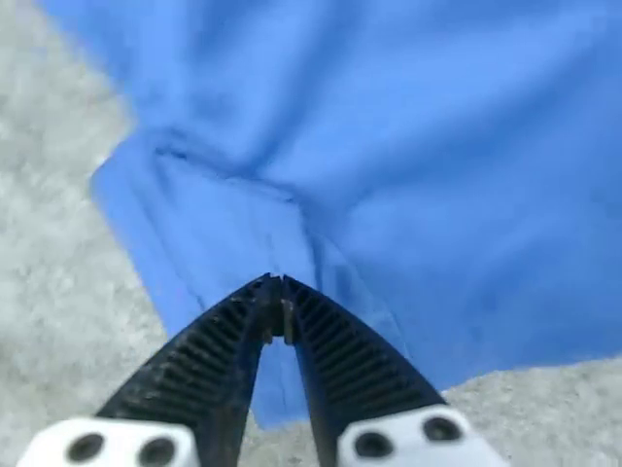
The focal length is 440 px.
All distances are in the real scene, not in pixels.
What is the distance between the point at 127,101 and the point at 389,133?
76mm

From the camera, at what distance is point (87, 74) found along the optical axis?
0.419ft

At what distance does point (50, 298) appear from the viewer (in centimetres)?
16.5

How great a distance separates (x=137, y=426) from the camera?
7.7 cm

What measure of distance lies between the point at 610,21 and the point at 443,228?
0.222 feet

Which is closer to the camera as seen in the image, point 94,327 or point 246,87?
point 246,87

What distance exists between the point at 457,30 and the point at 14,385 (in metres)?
0.212

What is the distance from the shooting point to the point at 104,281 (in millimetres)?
160

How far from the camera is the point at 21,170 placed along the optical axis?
0.467ft

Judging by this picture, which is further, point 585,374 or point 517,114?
point 585,374

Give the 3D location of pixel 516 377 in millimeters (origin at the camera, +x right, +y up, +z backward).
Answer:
(80, -57, -169)

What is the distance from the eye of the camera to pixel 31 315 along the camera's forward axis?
0.554 ft

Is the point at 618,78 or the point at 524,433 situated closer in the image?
the point at 618,78

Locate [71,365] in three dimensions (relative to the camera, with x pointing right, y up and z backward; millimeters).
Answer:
(-95, -56, -179)

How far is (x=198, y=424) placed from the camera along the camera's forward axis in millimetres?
81

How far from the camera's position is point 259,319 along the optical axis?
115mm

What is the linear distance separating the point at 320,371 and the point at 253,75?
0.256ft

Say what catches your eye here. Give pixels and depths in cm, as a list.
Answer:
- blue shirt [408,146]: 12.3 cm
